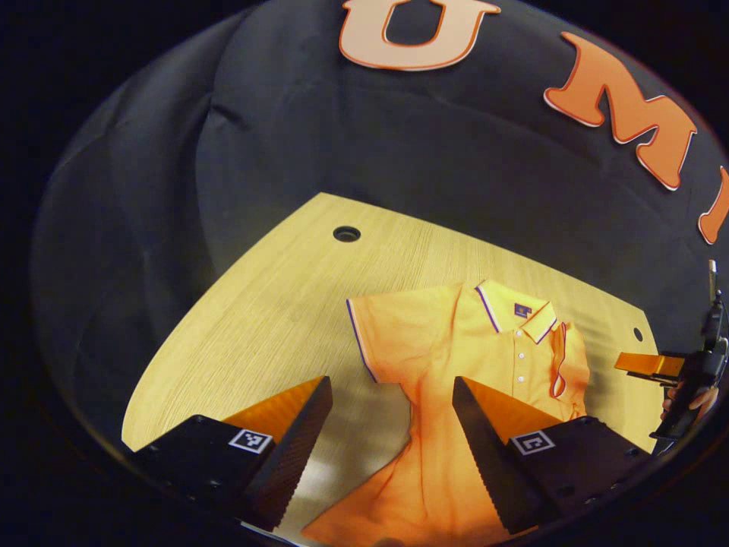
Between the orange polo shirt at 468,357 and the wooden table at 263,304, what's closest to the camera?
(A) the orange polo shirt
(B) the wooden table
(A) the orange polo shirt
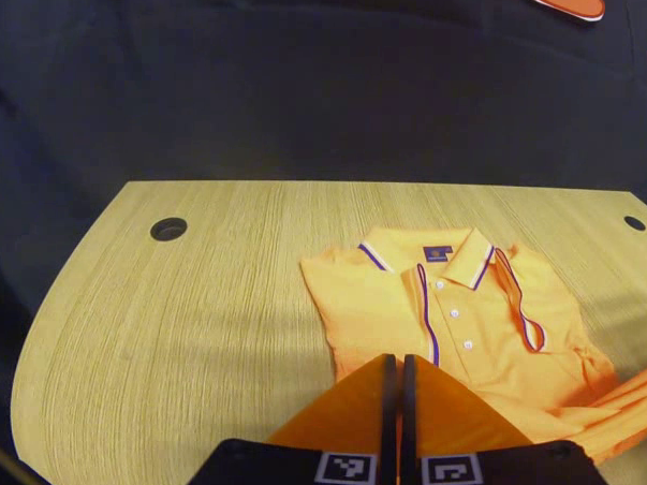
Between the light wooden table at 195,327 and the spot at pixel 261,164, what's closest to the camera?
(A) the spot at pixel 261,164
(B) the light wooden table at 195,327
(B) the light wooden table at 195,327
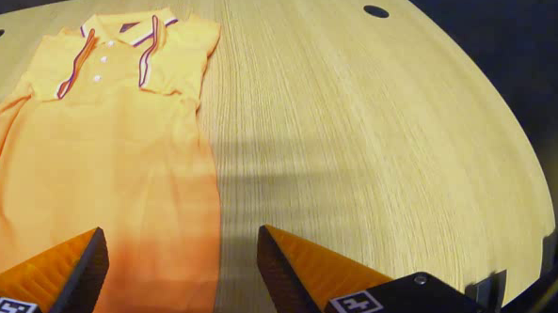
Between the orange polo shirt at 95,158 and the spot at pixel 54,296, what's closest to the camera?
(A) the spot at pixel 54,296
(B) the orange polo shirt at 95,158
(A) the spot at pixel 54,296
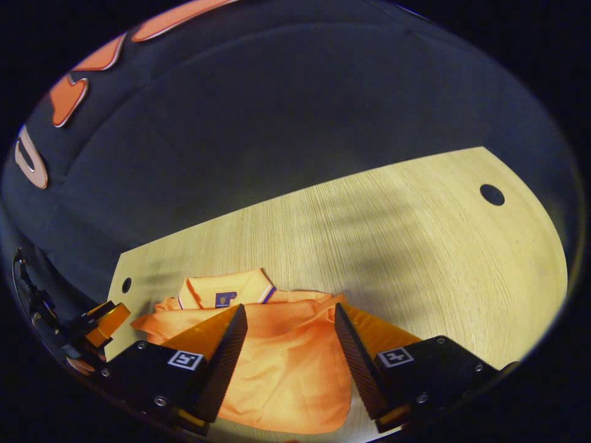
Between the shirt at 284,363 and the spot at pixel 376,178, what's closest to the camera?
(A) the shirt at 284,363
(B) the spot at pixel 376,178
(A) the shirt at 284,363
